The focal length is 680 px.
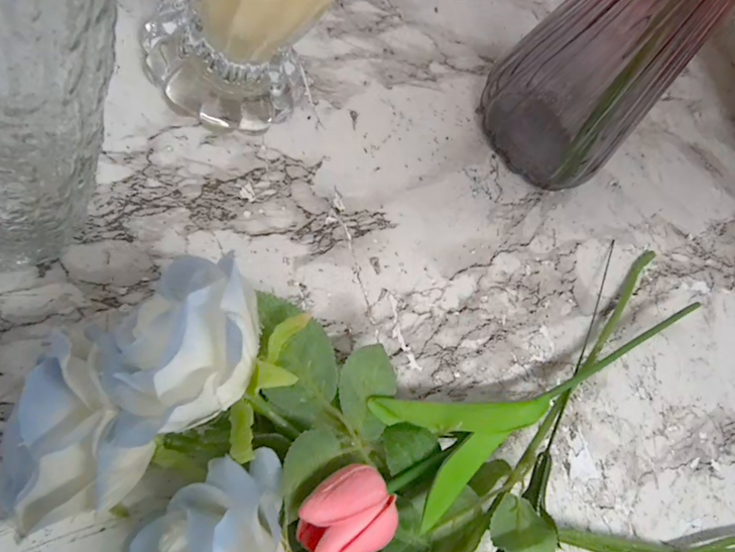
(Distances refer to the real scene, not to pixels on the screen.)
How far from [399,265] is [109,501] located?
0.204 metres

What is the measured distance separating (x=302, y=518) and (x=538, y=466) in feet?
0.491

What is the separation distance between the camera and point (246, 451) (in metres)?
0.266

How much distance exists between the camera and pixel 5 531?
0.912ft

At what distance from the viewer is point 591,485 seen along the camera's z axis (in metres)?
0.399

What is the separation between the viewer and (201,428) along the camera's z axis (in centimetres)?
28.2

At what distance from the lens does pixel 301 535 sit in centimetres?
26.0

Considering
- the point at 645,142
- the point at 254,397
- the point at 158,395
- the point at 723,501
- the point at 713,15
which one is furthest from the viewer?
the point at 645,142

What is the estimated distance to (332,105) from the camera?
43.5 cm

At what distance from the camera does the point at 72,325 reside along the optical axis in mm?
318

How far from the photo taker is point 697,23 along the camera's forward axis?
358mm

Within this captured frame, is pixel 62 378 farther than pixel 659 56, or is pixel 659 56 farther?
pixel 659 56

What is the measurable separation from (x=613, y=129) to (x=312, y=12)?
0.212m

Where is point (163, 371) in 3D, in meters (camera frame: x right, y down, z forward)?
(-0.068, 0.031, 0.234)

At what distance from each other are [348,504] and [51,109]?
0.168 meters

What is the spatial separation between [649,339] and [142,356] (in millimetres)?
362

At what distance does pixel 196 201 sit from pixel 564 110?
0.739 feet

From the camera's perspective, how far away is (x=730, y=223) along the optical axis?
22.33 inches

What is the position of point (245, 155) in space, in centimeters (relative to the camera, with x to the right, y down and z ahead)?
(-6.8, -6.3, 39.2)

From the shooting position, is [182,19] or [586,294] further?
[586,294]

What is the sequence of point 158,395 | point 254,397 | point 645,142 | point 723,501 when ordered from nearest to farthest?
point 158,395 → point 254,397 → point 723,501 → point 645,142

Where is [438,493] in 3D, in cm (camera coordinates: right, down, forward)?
(3.1, 8.8, 28.9)

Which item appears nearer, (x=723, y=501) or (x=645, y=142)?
(x=723, y=501)
